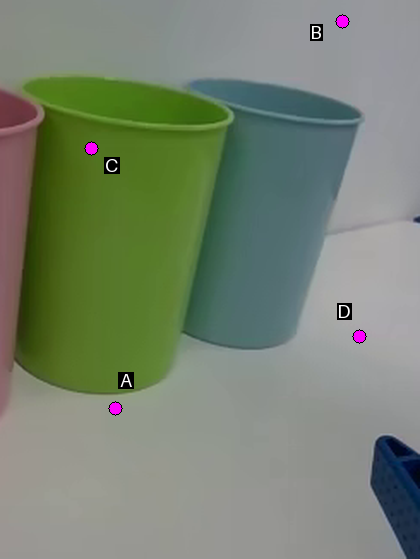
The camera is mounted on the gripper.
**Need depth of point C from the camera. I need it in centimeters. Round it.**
45 cm

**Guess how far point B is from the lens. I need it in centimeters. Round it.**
77 cm

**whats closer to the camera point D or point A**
point A

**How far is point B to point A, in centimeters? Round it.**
51 cm

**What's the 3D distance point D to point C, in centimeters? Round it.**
37 cm

